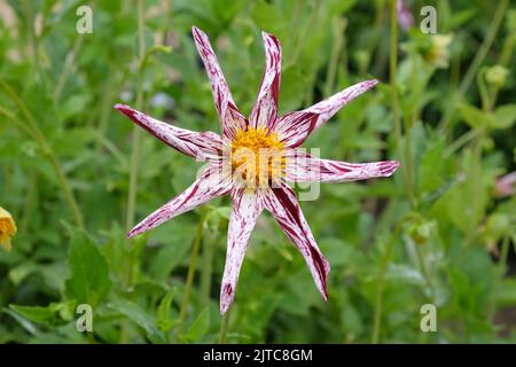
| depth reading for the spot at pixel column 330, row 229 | 30 in |
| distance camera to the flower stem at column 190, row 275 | 21 in |
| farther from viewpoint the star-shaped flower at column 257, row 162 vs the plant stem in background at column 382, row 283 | the plant stem in background |
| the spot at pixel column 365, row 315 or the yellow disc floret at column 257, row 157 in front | the yellow disc floret at column 257, row 157 |
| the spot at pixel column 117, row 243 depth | 22 in |
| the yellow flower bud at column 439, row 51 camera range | 27 in |
